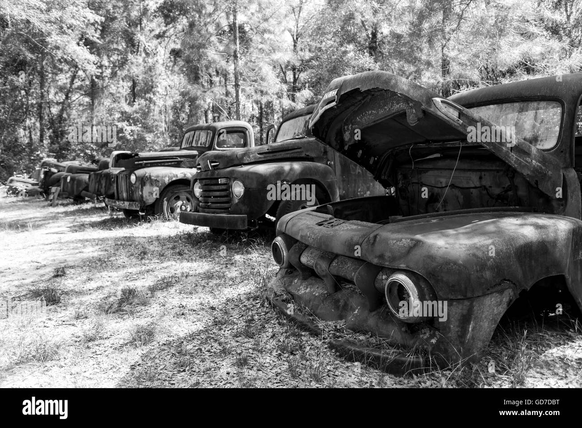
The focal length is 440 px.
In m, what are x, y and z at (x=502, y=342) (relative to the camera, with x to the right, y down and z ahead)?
(1.28, 0.77, 2.63)

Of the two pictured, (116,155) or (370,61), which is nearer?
(116,155)

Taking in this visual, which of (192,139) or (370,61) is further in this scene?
(370,61)

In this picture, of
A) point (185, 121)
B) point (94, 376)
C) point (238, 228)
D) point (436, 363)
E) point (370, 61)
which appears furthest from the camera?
point (185, 121)

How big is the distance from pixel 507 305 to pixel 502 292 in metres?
0.09

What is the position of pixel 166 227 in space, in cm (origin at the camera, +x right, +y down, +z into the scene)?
(-235, 26, 821)

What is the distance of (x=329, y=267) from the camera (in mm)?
2818

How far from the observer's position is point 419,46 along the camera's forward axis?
30.9 ft

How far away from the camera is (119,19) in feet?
73.4

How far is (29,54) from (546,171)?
2193cm

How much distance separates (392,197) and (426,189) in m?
0.39

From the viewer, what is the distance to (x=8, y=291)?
4.63 metres

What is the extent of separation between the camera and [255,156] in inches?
257

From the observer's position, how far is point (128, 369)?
9.11ft

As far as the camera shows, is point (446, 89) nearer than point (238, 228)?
No

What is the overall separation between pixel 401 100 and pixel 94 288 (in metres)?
3.70

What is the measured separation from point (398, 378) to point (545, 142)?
1.93m

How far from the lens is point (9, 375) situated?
2730mm

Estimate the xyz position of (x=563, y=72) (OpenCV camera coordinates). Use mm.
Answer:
(5172, -2685, 8266)

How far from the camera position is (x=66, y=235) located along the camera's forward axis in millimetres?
8039

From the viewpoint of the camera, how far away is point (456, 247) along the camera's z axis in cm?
218

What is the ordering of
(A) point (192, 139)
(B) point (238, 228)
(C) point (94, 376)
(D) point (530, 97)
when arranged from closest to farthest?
(C) point (94, 376) < (D) point (530, 97) < (B) point (238, 228) < (A) point (192, 139)

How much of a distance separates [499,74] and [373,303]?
8794mm
